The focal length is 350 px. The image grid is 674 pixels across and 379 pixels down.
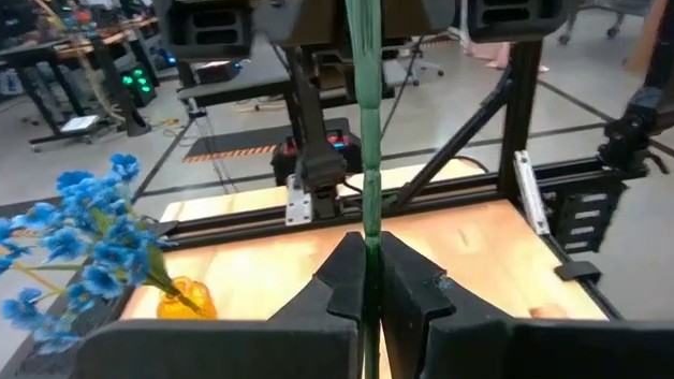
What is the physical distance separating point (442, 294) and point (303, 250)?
593 mm

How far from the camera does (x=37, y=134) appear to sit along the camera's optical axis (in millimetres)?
4060

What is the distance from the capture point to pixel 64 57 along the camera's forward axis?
3.455 meters

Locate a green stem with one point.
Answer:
(366, 125)

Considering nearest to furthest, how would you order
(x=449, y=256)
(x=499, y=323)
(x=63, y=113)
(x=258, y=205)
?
(x=499, y=323), (x=449, y=256), (x=258, y=205), (x=63, y=113)

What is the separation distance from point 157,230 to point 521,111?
738 mm

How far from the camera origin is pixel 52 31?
3.441 metres

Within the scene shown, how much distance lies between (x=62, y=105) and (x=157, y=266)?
15.275 ft

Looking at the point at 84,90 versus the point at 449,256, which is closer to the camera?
the point at 449,256

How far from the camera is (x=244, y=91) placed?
1.149 m

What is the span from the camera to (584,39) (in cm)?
423.5

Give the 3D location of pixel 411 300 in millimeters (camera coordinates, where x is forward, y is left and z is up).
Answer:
(67, -15, -22)

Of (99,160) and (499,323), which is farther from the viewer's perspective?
(99,160)

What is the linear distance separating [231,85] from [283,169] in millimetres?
823

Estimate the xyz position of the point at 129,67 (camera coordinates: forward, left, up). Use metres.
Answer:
(4.192, 2.511, 1.480)

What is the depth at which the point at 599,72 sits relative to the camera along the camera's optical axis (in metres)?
3.348

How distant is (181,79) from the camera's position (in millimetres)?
1177

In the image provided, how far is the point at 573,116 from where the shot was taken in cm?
272.9
